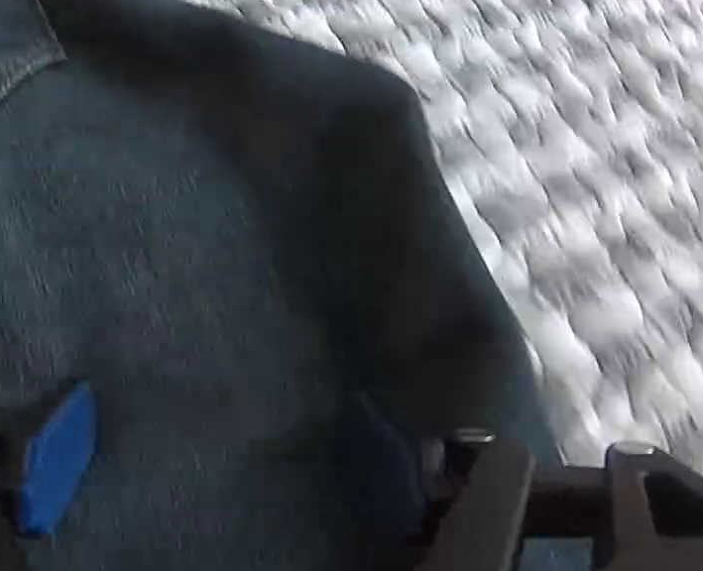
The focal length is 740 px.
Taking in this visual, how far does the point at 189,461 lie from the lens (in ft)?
0.475

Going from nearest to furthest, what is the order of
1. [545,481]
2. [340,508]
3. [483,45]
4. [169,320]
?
[545,481]
[340,508]
[169,320]
[483,45]

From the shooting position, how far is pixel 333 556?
0.419ft

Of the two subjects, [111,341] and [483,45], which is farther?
[483,45]

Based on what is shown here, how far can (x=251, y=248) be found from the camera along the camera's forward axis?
0.174 m

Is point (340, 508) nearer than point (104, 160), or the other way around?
point (340, 508)

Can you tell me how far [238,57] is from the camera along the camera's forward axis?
0.191m

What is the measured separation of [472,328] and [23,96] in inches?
5.52

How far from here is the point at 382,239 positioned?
0.559 feet

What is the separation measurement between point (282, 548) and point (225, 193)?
3.55 inches

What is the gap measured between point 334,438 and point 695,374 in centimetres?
11.9

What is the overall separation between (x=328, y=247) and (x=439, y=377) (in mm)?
42

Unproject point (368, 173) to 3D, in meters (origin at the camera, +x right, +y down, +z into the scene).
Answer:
(0.004, -0.027, 0.176)

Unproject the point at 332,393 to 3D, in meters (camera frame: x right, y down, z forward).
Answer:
(-0.004, 0.023, 0.160)

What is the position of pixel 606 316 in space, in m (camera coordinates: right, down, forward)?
(0.077, 0.010, 0.212)

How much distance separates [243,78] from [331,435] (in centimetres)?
9.7

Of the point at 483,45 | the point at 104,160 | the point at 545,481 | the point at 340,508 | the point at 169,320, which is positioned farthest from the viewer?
the point at 483,45

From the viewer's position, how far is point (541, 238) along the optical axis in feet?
0.746

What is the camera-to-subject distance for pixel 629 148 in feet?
0.871

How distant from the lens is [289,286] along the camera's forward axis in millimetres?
171

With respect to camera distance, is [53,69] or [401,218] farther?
[53,69]

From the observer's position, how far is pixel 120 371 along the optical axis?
0.500 ft

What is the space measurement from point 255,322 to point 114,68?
93 millimetres
